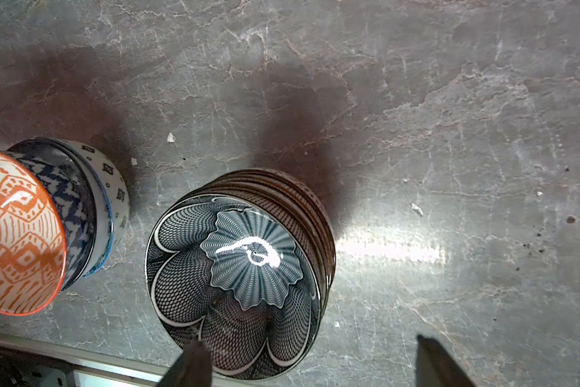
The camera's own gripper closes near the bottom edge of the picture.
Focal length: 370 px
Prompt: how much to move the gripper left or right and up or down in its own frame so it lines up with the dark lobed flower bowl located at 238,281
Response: Move 5.3 cm left and 10.8 cm down.

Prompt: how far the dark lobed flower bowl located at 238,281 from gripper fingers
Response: It measures 18.2 cm.

